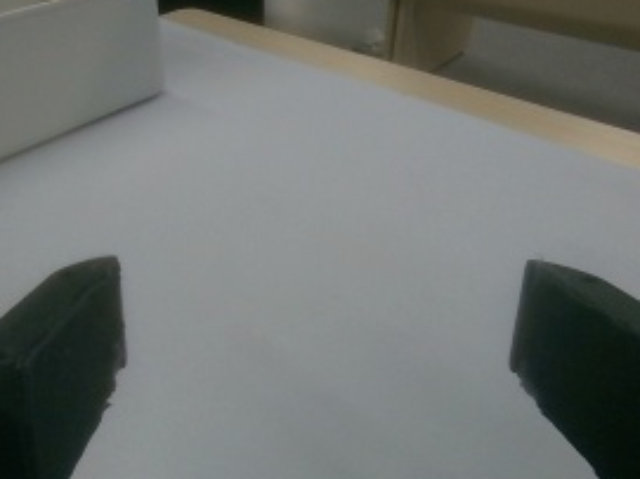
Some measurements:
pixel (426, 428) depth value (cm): 21.2
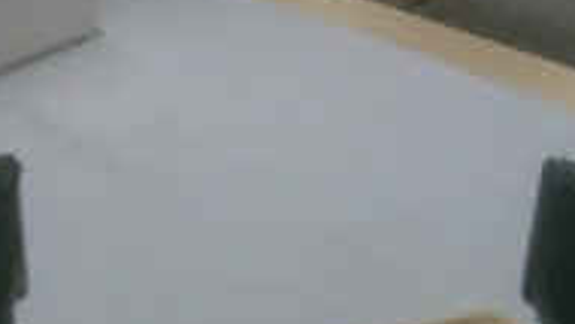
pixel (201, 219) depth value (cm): 30.7
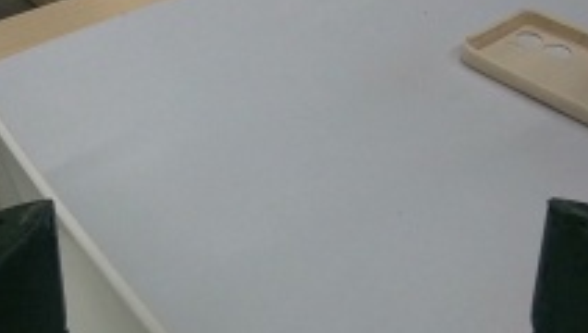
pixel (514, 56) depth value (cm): 40.9
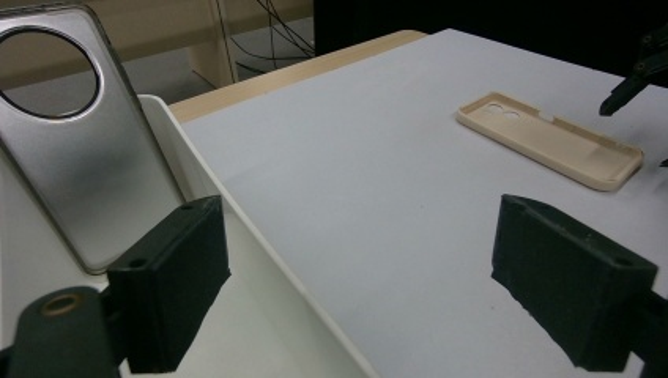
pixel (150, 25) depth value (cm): 143.5
